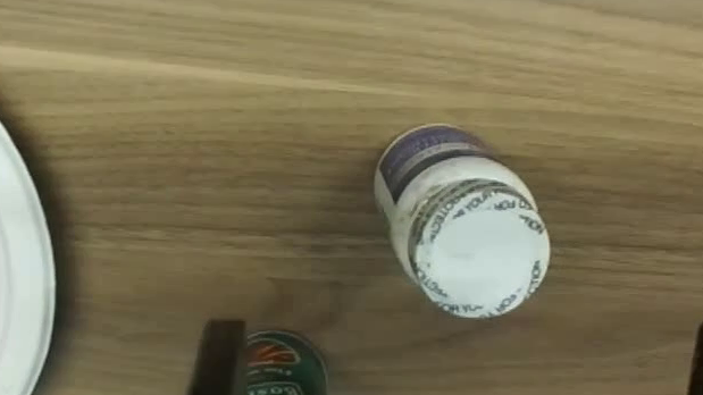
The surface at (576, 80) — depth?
~31.6 cm
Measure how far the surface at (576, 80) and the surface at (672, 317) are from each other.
~11.0 cm
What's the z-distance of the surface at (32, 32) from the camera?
~29.5 cm
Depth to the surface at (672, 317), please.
~34.8 cm
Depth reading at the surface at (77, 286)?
~32.3 cm
